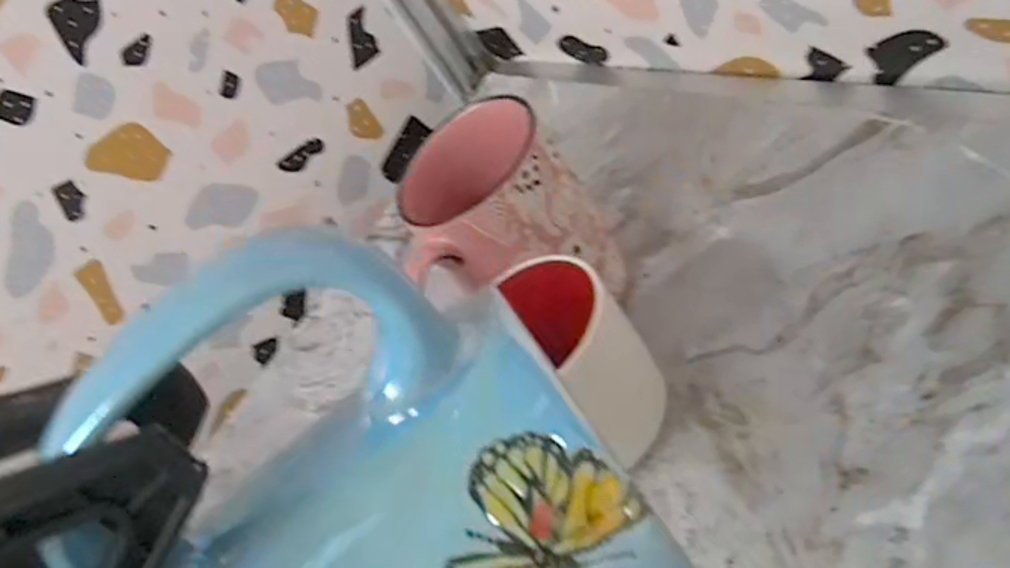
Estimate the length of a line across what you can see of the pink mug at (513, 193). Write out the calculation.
True size: about 10.3 cm
Edge pixels: (398, 190), (590, 196)
Size in pixels = sqrt((590 - 398)^2 + (196 - 190)^2) = 192 px
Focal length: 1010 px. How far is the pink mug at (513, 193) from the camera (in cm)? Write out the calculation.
Distance = focal length * true size / size in pixels = 1010 * 10.3 / 192 = 54.2 cm
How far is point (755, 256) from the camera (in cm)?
53.9
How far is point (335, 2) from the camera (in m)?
0.804
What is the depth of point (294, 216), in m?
0.833
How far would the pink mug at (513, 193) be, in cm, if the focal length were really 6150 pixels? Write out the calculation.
Distance = focal length * true size / size in pixels = 6150 * 10.3 / 192 = 329.9 cm
